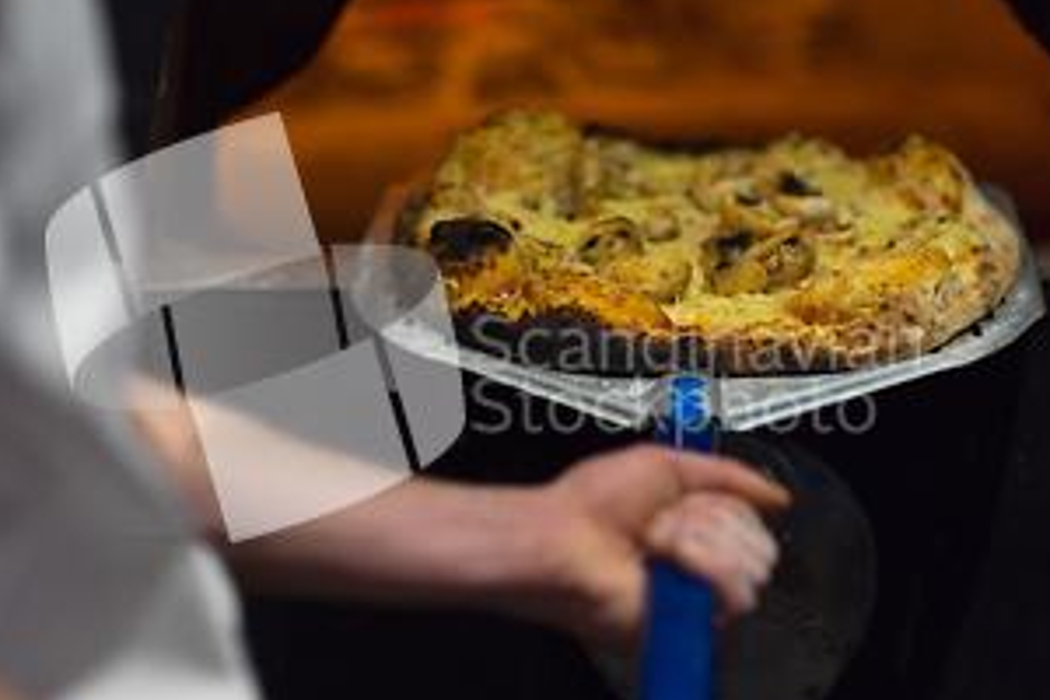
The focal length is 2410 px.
Which lies at a shorter distance from the camera: the point at x=194, y=456 or the point at x=278, y=36? Answer in a sentence. Looking at the point at x=194, y=456 and the point at x=278, y=36, the camera sits closer to the point at x=194, y=456.
Guess how far the pizza at x=705, y=250 is from the lens. Answer in a sentence. The pizza at x=705, y=250 appears at a camera distance of 119 cm.
Need depth of the point at x=876, y=323 from the camera. Answer in a sentence. The point at x=876, y=323 appears at a camera distance of 110 cm.
Tell me how far into the scene the point at x=232, y=537 sits, measured from the camera. Answer in a sentence. The distance between the lens and the point at x=232, y=537 is 91 cm.
Using depth, how far is the point at x=876, y=323 from the pizza at x=705, y=250? Reply in plain English. Straight-line distance, the point at x=876, y=323 to the pizza at x=705, y=250: 12 cm.
